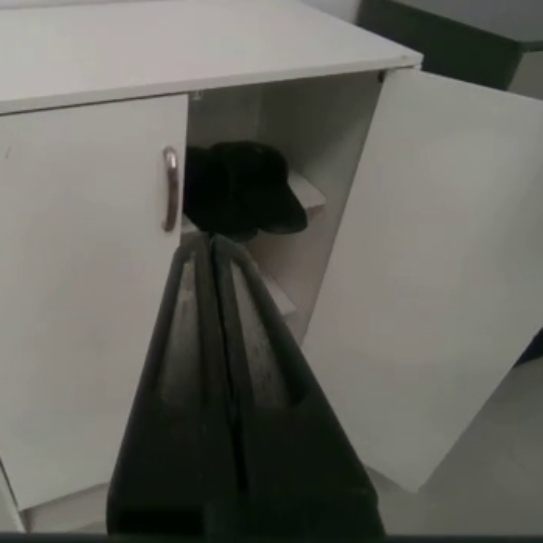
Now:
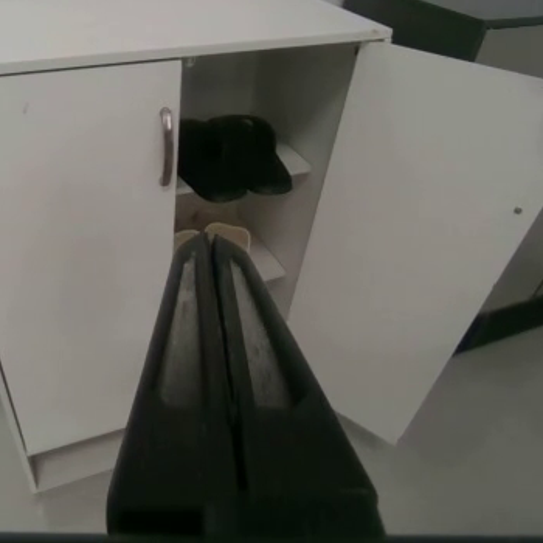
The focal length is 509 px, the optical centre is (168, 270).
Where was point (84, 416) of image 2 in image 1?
[79, 469]
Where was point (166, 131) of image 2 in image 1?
[170, 170]
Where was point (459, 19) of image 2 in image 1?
[492, 40]
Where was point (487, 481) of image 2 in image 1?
[510, 525]
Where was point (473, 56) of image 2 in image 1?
[509, 80]
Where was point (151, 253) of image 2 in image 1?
[152, 301]
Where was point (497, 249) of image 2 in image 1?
[538, 297]
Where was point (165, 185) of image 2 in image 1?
[168, 230]
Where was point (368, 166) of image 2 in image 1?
[392, 203]
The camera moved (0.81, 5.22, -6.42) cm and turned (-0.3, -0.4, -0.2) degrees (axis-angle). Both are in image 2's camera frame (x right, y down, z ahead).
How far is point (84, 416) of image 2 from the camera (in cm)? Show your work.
Match in image 1: (79, 469)
Lens distortion: small
With the camera's turn undone = (79, 469) rotated by (0.3, 0.4, 0.2) degrees = (82, 465)
Parallax in y = 465 - 416 = 49 px
Pixels from centre = 465 - 270 = 195 px
Depth = (focal length · move down - pixels from centre · move ahead) / parallax = (509 · 5.22 - 195 · (-6.42)) / 49 = (2656.98 - (-1251.9)) / 49 = 3908.88 / 49 = 79.8 cm
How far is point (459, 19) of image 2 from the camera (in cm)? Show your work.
Match in image 1: (492, 40)
Lens distortion: small
With the camera's turn undone = (492, 40) rotated by (0.3, 0.4, 0.2) degrees = (499, 37)
Parallax in x = 499 - 459 = 40 px
Pixels from centre = 499 - 168 = 331 px
Depth = (focal length · move right - pixels from centre · move ahead) / parallax = (509 · 0.81 - 331 · (-6.42)) / 40 = (412.29 - (-2125.02)) / 40 = 2537.31 / 40 = 63.4 cm
